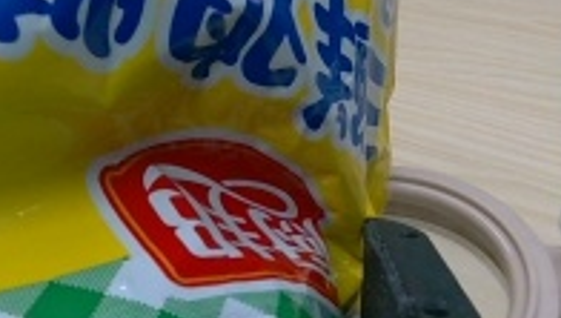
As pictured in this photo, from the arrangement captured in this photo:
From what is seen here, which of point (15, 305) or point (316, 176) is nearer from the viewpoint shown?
point (15, 305)

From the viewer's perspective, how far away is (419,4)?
1.537ft

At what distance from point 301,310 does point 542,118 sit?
11.63 inches

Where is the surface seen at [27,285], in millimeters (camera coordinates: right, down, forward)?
(-27, 14, 65)

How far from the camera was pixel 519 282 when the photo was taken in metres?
0.128

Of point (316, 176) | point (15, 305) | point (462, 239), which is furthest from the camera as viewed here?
point (462, 239)

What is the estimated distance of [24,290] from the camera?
0.212 feet

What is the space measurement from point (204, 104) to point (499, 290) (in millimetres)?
88

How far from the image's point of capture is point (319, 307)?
76mm

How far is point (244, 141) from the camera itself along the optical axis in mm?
82

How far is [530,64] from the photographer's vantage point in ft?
1.243

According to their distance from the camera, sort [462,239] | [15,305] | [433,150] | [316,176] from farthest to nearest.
[433,150]
[462,239]
[316,176]
[15,305]

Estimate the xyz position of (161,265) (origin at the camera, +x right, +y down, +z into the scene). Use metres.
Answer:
(-0.014, 0.012, 0.070)

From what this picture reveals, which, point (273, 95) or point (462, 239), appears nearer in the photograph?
point (273, 95)

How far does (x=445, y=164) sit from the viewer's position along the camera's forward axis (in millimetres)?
312

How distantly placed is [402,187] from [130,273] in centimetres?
10.1

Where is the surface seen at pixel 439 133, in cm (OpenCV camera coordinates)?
(8.4, -1.3, 33.4)

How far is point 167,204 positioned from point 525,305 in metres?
0.082

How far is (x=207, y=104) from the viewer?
0.078m

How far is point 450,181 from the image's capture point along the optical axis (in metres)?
0.154
